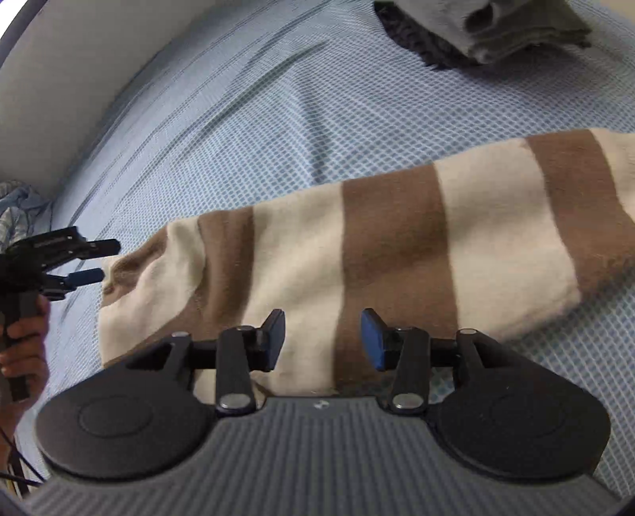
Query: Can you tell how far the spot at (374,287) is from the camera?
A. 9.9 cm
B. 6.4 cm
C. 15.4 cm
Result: C.
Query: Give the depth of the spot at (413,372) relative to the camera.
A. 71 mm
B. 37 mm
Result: A.
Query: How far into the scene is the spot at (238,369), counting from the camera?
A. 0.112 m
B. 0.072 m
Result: B.
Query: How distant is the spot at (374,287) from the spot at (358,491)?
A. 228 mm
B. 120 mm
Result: B.
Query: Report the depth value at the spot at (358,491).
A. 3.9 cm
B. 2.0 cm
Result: A.
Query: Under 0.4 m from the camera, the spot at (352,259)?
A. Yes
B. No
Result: A.
